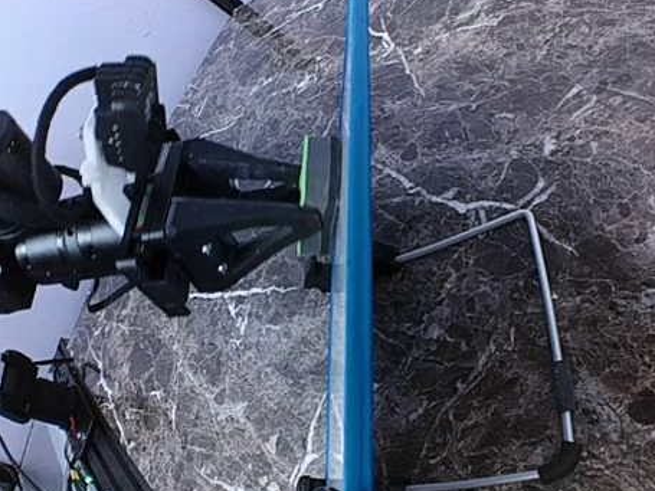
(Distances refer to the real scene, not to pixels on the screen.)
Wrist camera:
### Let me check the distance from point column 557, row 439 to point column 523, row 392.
33 millimetres

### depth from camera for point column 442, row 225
322 millimetres

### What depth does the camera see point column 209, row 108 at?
723 millimetres

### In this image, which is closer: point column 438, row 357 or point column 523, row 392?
point column 523, row 392

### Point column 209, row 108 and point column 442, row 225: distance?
515 millimetres

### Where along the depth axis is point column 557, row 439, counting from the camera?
212 millimetres

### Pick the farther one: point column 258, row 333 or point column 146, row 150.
point column 258, row 333

